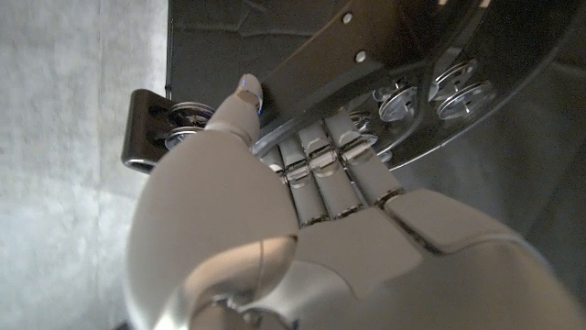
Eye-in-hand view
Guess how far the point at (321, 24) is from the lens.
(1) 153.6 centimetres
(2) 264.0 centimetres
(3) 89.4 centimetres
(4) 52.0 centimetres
4
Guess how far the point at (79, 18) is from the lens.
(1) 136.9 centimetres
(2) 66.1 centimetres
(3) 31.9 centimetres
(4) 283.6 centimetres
2
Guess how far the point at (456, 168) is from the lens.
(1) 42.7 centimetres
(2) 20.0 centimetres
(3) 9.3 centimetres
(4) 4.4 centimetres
1
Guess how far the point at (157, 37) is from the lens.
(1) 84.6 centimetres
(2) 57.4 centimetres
1
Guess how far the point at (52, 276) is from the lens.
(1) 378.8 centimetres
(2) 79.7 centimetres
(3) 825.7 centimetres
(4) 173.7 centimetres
2
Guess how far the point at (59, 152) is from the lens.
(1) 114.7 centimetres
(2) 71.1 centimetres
2
